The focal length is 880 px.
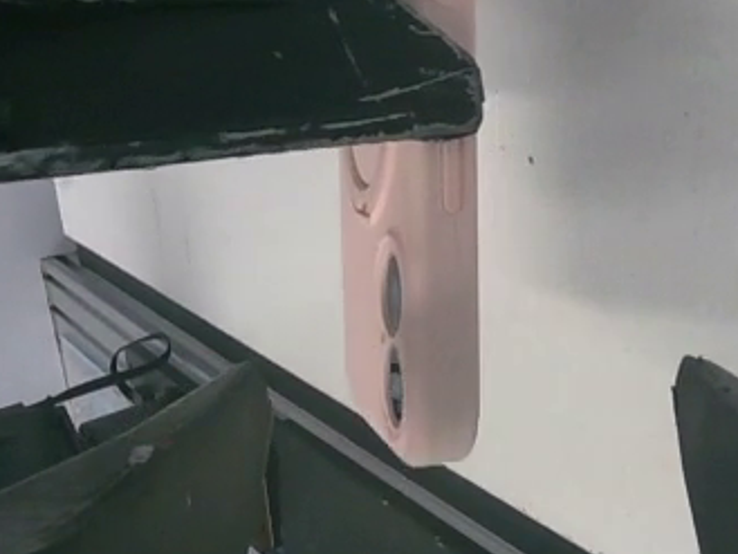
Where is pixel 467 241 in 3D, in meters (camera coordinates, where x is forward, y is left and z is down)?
(0.151, -0.017, -0.006)

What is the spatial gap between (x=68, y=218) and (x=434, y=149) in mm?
613

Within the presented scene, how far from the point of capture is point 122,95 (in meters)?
0.121

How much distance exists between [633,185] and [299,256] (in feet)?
0.673

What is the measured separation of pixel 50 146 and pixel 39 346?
2.451 feet

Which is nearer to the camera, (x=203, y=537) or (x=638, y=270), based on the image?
(x=203, y=537)

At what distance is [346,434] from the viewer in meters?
0.420

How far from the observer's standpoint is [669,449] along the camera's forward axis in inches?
9.94

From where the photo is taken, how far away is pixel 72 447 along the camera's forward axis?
0.507m

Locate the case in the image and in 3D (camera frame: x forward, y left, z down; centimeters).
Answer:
(416, 176), at (15.2, -0.8, -1.8)

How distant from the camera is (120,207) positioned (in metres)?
0.605

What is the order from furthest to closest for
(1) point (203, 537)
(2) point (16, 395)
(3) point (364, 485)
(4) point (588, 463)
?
(2) point (16, 395) → (3) point (364, 485) → (4) point (588, 463) → (1) point (203, 537)

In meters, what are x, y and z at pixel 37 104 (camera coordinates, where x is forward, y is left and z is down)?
(0.116, 0.042, -0.022)

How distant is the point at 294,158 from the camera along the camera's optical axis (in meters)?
0.396

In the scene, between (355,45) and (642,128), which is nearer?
(355,45)

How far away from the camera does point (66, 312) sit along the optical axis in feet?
2.463

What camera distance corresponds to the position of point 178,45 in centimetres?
12.5

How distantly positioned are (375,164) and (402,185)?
0.055ft
